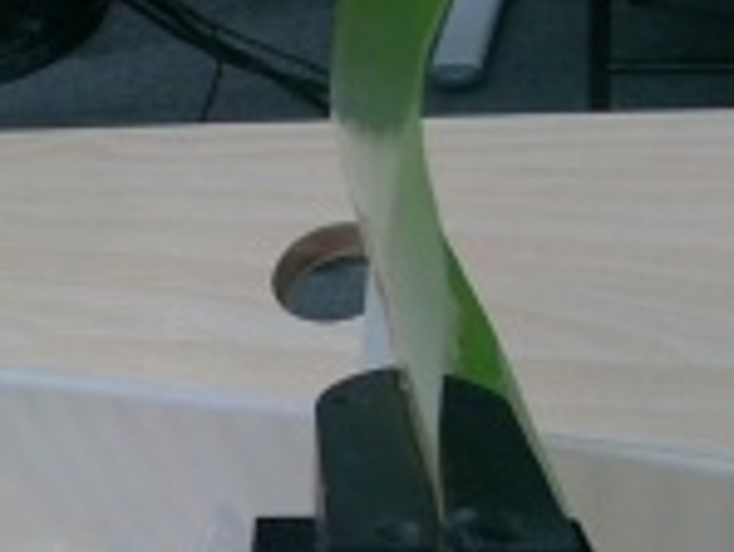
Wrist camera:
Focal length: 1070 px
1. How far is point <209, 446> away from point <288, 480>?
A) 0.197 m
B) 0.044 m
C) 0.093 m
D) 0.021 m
D) 0.021 m
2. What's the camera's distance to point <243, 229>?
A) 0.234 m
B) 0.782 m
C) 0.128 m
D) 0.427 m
D) 0.427 m
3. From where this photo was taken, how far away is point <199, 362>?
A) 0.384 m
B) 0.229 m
A) 0.384 m
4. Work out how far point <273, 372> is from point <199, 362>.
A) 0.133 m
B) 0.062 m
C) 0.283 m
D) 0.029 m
D) 0.029 m
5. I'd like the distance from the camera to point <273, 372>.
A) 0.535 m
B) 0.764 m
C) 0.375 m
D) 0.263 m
C) 0.375 m
